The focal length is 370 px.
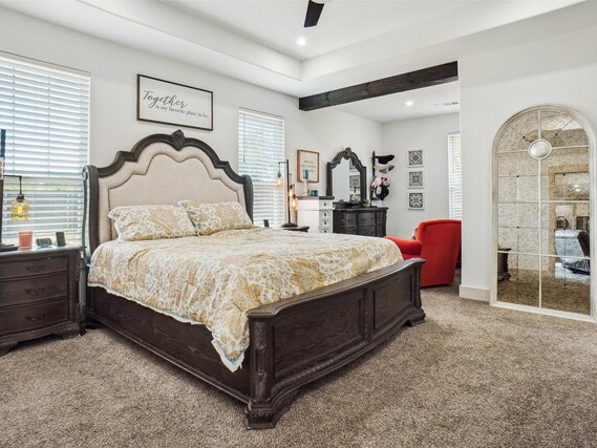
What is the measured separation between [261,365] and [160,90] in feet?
11.3

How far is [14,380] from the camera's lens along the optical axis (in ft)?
7.53

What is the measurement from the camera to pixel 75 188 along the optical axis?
3.55 m

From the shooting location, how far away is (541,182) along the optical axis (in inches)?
144

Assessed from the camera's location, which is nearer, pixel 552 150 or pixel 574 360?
pixel 574 360

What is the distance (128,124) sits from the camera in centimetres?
388

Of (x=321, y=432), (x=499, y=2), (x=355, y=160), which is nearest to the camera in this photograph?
(x=321, y=432)

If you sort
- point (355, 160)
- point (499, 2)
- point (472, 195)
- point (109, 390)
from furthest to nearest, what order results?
point (355, 160) → point (472, 195) → point (499, 2) → point (109, 390)

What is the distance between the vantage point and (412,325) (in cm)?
320

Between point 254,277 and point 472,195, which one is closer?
point 254,277

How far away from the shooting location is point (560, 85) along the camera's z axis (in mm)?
3544

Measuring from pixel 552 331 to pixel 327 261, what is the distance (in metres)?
2.19

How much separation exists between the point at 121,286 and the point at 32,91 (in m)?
1.99

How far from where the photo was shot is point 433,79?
436cm

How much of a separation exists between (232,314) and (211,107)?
3.42 meters

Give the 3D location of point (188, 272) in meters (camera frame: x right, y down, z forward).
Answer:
(-0.66, 0.29, 2.21)

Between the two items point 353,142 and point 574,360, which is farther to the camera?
point 353,142

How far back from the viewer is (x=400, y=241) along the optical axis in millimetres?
4522

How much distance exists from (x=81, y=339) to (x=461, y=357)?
2967mm

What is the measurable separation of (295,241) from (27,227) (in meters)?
2.40

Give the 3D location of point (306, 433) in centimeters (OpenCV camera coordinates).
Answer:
(4, 98, 172)

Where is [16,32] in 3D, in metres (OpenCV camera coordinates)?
(-2.43, -1.65, 3.17)

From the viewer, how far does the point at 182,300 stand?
2.19 metres
